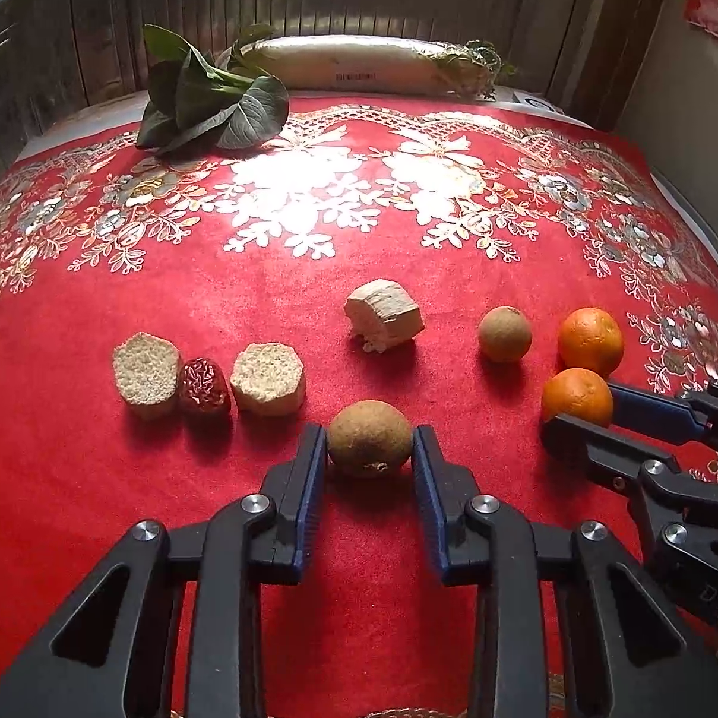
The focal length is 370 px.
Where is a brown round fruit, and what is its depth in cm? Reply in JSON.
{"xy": [370, 438], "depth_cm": 11.0}
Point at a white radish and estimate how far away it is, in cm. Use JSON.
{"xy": [365, 65], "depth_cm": 29.7}
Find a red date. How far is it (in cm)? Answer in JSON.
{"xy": [202, 385], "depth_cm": 12.2}
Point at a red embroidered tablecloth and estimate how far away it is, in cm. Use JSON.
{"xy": [312, 211], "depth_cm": 20.2}
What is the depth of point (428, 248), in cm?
19.5
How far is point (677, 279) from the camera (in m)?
0.218
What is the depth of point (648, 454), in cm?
9.0
